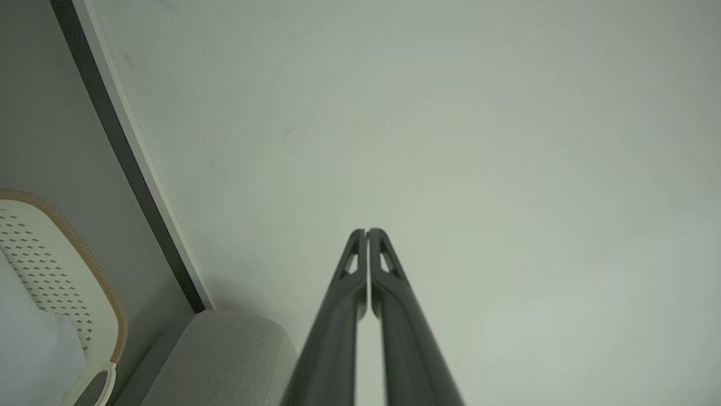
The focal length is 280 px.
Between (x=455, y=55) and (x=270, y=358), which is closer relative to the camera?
(x=455, y=55)

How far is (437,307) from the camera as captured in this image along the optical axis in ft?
2.65

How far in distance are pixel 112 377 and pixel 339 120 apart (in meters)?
0.55

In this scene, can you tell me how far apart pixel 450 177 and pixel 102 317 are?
26.00 inches

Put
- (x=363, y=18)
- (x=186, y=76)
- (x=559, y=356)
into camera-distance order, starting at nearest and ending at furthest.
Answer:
1. (x=363, y=18)
2. (x=186, y=76)
3. (x=559, y=356)

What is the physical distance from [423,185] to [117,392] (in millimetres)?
776

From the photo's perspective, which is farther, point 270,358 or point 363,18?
point 270,358

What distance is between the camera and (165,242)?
2.245 feet

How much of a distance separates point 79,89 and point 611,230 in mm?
1159

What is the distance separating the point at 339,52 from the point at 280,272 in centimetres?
54.8

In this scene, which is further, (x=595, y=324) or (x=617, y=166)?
(x=595, y=324)

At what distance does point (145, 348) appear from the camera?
635mm

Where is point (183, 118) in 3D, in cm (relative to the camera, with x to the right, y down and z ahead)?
(-34.4, -18.9, 52.4)

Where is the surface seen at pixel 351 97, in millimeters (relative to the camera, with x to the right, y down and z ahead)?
(-16, -218, 501)

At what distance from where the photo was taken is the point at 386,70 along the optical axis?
47.6cm

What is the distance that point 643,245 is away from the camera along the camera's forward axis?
651 millimetres

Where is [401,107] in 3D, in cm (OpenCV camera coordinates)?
(7.8, -20.2, 50.9)

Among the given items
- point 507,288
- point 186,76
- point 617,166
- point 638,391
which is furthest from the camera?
point 638,391

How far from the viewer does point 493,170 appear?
573 millimetres

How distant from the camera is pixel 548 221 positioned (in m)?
0.63

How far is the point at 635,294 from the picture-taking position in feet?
2.44

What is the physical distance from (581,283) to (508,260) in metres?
0.23

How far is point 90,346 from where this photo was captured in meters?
0.40
